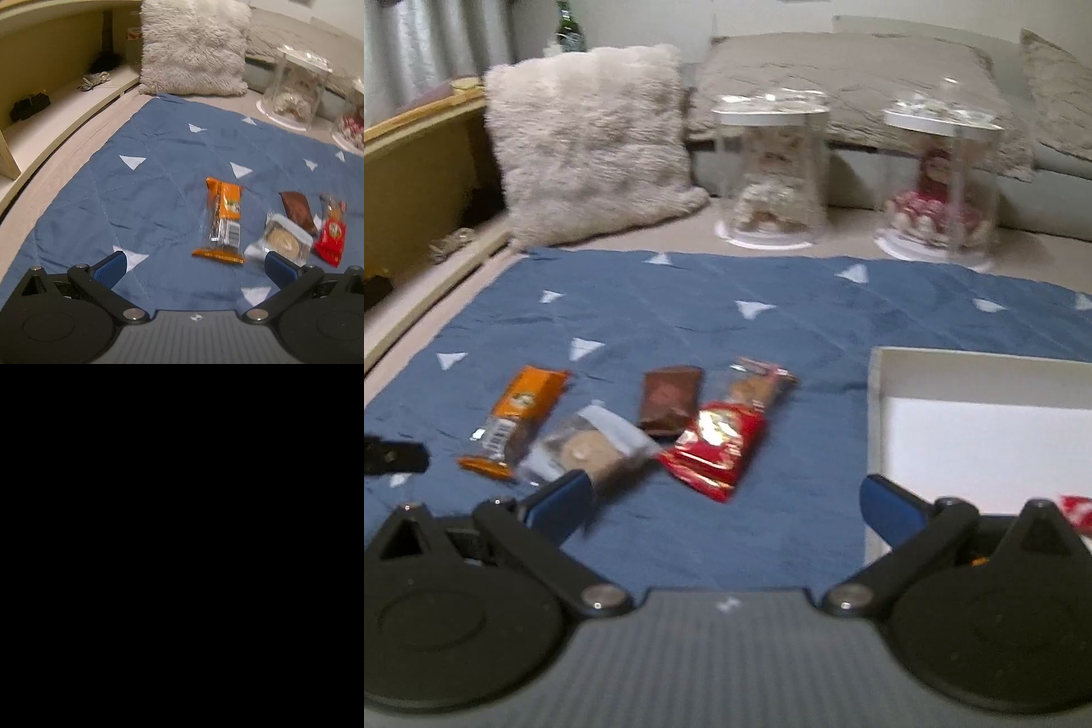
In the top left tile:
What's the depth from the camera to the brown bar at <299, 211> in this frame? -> That's 297 millimetres.
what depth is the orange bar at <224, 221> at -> 245 millimetres or so.
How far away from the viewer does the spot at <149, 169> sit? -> 322 millimetres, roughly.
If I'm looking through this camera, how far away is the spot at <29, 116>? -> Looks like 420 millimetres.
